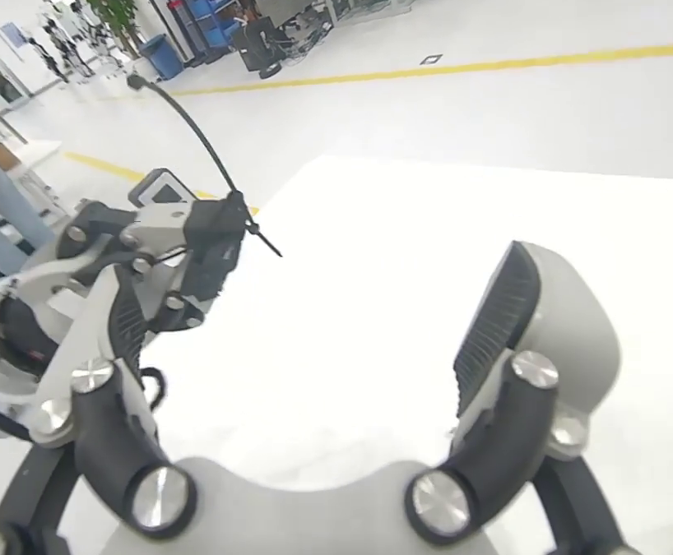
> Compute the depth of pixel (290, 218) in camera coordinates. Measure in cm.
The depth is 67.1 centimeters.
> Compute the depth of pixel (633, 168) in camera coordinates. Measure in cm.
The depth is 138.1 centimeters.
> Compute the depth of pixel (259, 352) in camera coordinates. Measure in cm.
The depth is 49.5 centimeters.
